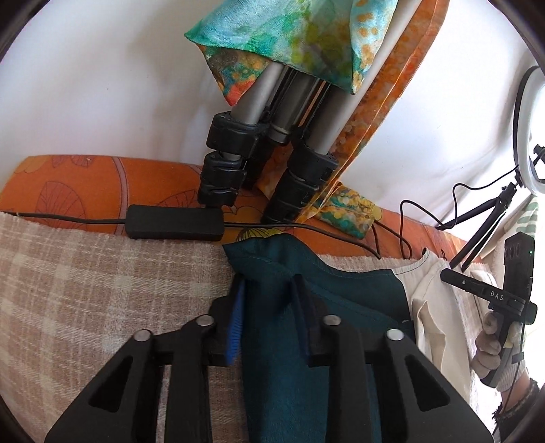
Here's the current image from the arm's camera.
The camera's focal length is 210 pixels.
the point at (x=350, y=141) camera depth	12 cm
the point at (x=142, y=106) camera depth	12 cm
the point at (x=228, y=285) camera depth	12 cm
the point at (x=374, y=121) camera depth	11 cm
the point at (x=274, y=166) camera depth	16 cm
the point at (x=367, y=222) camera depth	19 cm
